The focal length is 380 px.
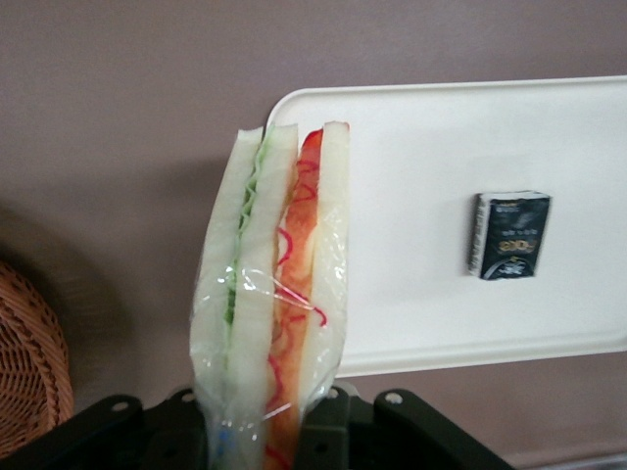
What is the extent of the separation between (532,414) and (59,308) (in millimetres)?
507

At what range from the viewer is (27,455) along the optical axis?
0.09m

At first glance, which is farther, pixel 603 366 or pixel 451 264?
pixel 603 366

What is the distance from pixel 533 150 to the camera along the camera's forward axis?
32.7 centimetres

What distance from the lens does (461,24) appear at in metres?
0.29

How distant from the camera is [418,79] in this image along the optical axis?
299 mm

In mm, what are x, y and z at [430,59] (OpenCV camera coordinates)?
(89, -141, 295)

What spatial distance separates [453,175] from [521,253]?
0.09m

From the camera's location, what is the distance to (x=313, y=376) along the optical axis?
0.11 metres

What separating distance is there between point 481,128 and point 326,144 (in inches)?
8.65

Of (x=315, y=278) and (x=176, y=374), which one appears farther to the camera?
(x=176, y=374)

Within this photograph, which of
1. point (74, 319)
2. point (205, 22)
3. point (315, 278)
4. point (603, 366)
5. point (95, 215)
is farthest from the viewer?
point (603, 366)

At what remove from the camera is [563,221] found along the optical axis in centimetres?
35.3

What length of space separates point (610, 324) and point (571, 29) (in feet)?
0.97

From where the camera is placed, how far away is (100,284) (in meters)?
0.34

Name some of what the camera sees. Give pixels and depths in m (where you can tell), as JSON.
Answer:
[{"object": "tray", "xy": [431, 176], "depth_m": 0.327}, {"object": "round reddish-brown basket", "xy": [30, 363]}, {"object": "sandwich", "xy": [274, 284], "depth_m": 0.114}]

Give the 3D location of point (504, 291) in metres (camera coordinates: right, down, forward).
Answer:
(0.186, 0.051, 0.375)

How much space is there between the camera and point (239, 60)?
0.28 meters
